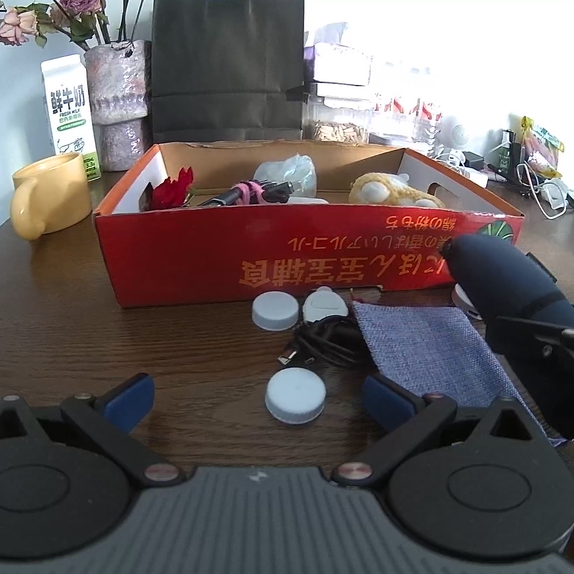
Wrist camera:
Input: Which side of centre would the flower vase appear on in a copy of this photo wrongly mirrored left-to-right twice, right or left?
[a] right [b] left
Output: [b]
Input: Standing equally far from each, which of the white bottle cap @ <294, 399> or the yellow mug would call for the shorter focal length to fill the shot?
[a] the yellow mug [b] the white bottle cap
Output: [a]
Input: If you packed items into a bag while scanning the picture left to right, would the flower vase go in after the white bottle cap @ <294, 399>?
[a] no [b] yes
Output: [a]
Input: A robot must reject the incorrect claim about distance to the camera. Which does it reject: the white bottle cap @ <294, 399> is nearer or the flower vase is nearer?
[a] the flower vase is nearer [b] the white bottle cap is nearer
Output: [a]
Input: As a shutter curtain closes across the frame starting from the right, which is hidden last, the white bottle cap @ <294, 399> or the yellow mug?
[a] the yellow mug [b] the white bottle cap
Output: [a]
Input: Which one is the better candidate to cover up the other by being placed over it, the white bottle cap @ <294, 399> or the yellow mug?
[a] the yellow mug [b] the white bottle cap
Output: [a]
